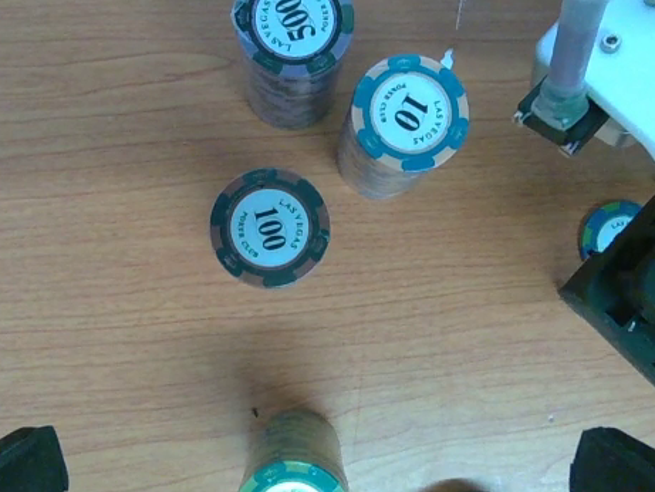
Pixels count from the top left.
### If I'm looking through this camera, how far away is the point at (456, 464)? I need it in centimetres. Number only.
25

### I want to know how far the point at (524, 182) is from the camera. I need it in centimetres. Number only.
26

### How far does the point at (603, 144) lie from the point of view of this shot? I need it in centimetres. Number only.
26

